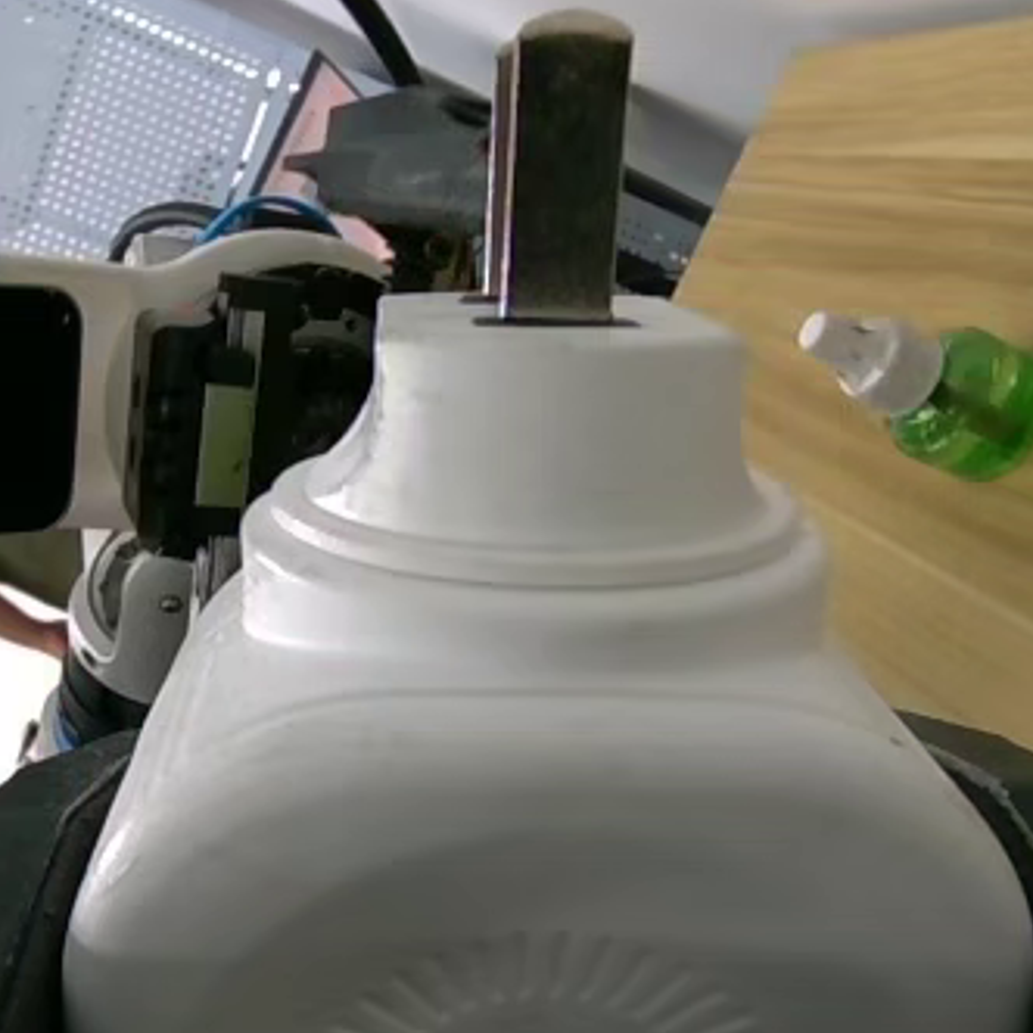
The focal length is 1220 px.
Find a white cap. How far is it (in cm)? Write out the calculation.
Location: (885, 365)
Edges: (809, 315), (930, 391)
Size in the image = sqrt((930 - 809)**2 + (391 - 315)**2) = 143 px
True size ~ 4.3 cm
Depth = focal length * true size / size in the image = 1220 * 4.3 / 143 = 36.7 cm
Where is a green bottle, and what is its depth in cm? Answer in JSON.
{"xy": [969, 399], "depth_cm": 37.5}
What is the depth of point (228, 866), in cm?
6.3
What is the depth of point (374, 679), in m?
0.068
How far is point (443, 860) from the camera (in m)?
0.063
